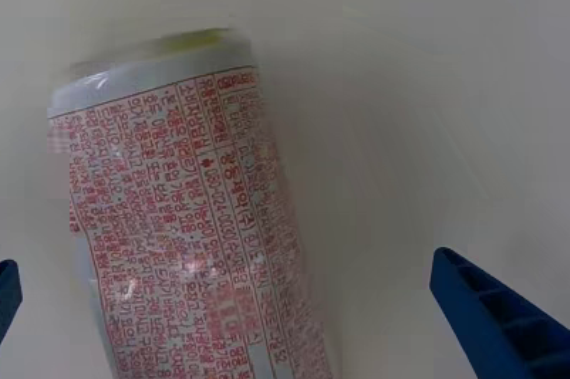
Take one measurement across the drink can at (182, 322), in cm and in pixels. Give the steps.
Physical span ≈ 4.8 cm
Edge pixels: (105, 343), (309, 290)
Span in the image = √((309 − 105)² + (343 − 290)²) = 211 px
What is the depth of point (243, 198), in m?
0.117
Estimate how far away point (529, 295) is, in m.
0.169
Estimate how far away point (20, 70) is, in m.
0.165
